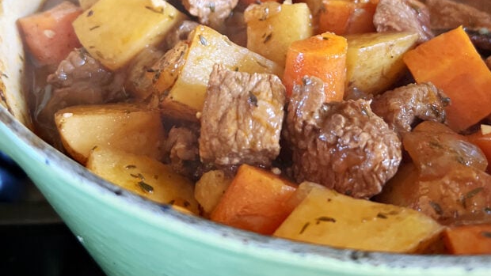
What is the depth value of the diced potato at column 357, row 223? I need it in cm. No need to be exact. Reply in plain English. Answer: I'd estimate 27cm.
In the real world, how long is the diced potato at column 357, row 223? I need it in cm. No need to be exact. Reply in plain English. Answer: It's about 4cm long.
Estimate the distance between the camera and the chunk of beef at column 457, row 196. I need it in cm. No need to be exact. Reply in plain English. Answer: Approximately 30cm.
